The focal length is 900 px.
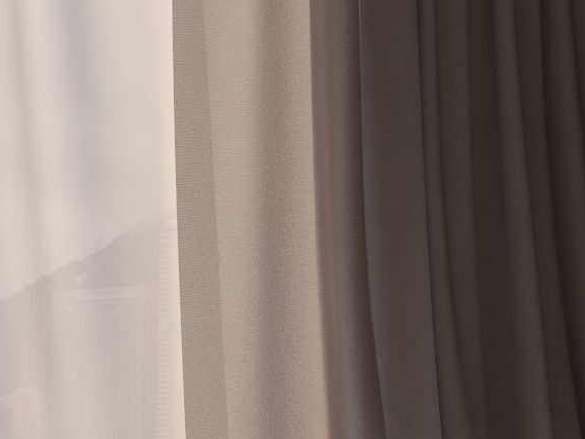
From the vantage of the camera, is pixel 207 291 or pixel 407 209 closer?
pixel 207 291

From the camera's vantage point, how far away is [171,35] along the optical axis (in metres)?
1.60

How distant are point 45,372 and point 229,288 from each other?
31 cm

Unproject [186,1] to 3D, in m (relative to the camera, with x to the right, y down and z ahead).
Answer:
(-0.18, -0.37, 1.58)

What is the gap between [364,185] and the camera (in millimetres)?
1694

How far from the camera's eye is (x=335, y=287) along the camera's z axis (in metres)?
1.61

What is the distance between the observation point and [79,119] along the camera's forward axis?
1536 mm

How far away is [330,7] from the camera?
64.5 inches

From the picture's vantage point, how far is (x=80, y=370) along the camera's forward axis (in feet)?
5.08

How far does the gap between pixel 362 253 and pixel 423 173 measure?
0.23 metres

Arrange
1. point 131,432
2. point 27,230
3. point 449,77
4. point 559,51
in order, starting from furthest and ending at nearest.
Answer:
point 559,51 > point 449,77 > point 131,432 > point 27,230

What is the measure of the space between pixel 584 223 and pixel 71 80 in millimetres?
1059

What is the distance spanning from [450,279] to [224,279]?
0.44 metres

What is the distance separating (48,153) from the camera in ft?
5.02

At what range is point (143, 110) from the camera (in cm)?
156

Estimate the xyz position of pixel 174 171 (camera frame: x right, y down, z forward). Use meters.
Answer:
(-0.20, -0.08, 1.60)

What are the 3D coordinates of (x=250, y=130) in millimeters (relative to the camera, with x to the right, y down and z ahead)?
(-73, -158, 1630)

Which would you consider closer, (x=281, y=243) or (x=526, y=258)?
(x=281, y=243)

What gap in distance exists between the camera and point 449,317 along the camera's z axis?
1.71 metres

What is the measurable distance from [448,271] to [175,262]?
0.51m

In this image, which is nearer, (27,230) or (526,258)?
(27,230)

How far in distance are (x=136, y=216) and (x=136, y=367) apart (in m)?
0.25

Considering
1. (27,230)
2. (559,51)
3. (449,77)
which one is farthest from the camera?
(559,51)
